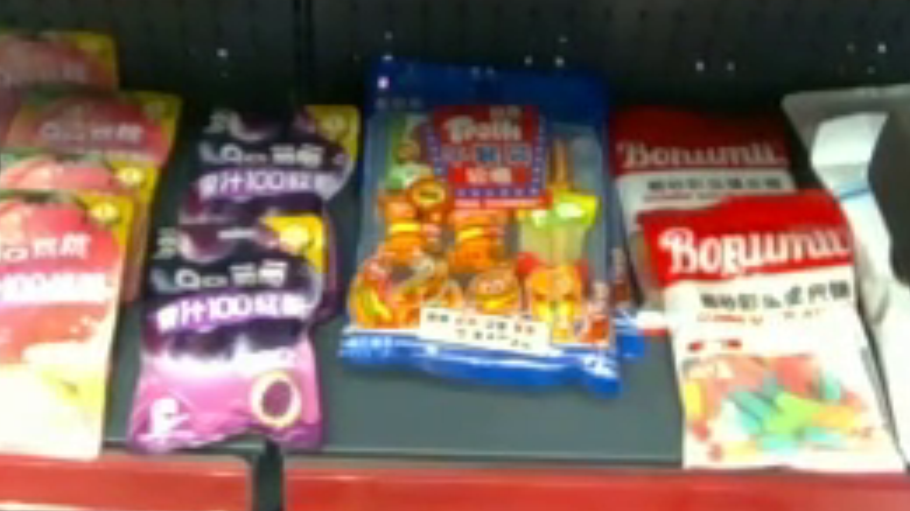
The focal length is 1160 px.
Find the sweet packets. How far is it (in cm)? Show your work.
Pixel: (442, 229)
Endpoints: (364, 215), (616, 234)
Size in the image = √((616 - 364)² + (234 - 215)²) = 253 px
Actual size ≈ 15.6 cm
Depth = focal length × actual size / size in the image = 1160 × 15.6 / 253 = 71.5 cm
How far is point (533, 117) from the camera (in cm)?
76.5
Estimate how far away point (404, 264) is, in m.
0.691
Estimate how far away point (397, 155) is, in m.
0.742
